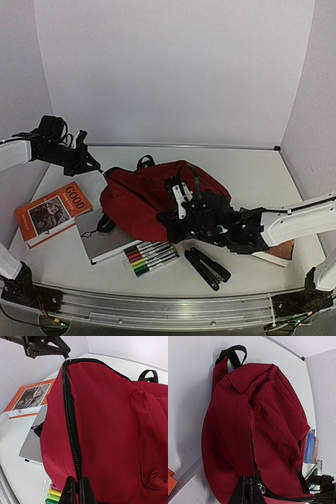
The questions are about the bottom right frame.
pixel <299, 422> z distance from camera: 36.4 cm.
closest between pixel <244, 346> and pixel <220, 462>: Pixel <220, 462>.
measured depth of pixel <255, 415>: 28.7 cm.
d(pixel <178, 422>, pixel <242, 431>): 13.9 cm.
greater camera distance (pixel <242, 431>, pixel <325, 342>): Pixel <325, 342>.
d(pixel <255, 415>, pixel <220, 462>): 14.4 cm.
